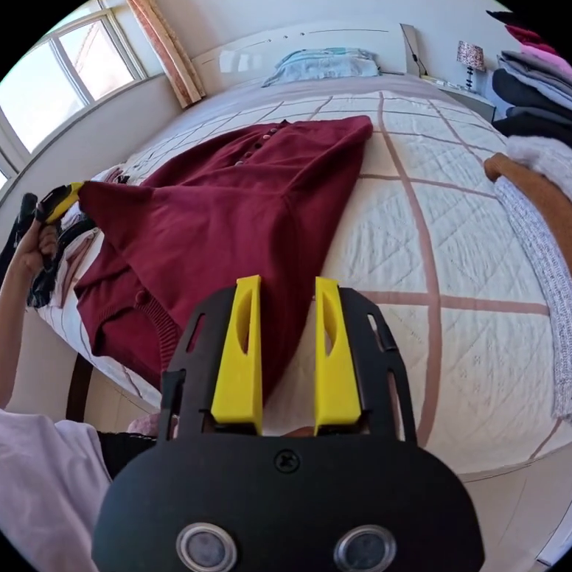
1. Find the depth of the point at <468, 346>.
14.4 cm from the camera.
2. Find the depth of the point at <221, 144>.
47.8 cm from the camera.
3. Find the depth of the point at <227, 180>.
34.8 cm from the camera.
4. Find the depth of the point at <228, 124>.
68.1 cm from the camera.
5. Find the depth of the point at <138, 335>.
23.9 cm from the camera.
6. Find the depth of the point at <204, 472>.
3.7 cm from the camera.
